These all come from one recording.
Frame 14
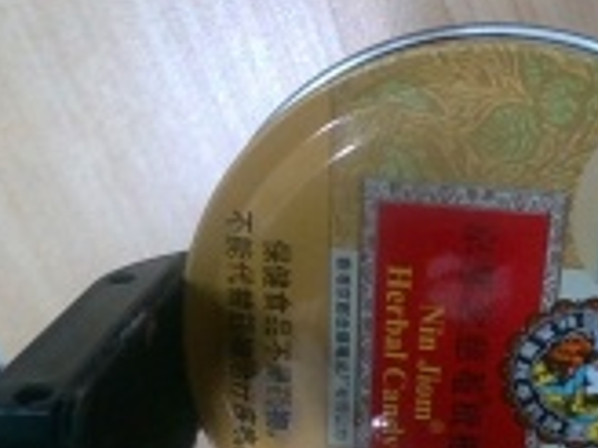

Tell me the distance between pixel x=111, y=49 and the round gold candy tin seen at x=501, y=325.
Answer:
About 130 mm.
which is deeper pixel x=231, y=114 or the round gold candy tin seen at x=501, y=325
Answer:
Pixel x=231, y=114.
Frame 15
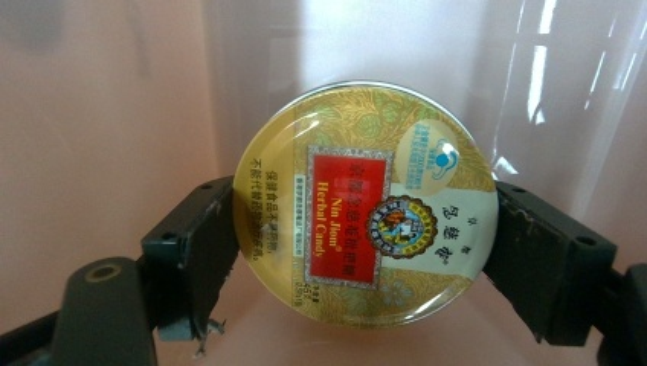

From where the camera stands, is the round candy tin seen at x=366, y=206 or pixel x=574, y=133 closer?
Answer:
The round candy tin seen at x=366, y=206.
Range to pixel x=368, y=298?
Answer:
About 88 mm.
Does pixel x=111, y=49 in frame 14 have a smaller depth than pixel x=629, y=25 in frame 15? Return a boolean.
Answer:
False
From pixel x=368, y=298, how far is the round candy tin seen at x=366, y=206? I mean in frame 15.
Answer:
About 26 mm.
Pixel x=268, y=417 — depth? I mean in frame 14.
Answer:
About 89 mm.
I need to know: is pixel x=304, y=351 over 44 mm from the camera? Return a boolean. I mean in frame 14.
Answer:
True
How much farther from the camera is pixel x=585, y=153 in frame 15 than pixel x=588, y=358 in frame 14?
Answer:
40 mm.
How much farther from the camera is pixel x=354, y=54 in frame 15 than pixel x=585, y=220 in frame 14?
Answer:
40 mm.
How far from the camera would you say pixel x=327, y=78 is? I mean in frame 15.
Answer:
About 120 mm.
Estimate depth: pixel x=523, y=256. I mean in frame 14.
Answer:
About 77 mm.
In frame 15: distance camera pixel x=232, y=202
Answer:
About 89 mm.
